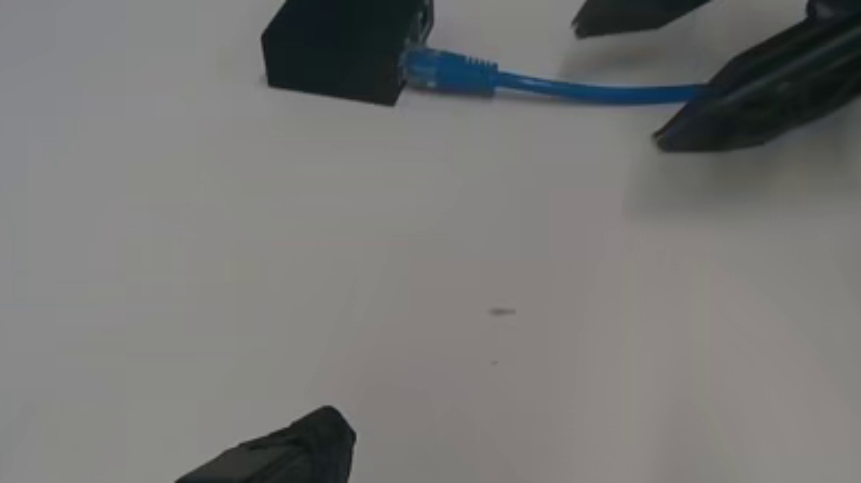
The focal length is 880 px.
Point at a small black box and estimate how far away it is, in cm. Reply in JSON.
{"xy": [337, 38], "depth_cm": 28.2}
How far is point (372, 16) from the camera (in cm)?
28.9
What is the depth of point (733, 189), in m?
0.27
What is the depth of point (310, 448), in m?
0.09
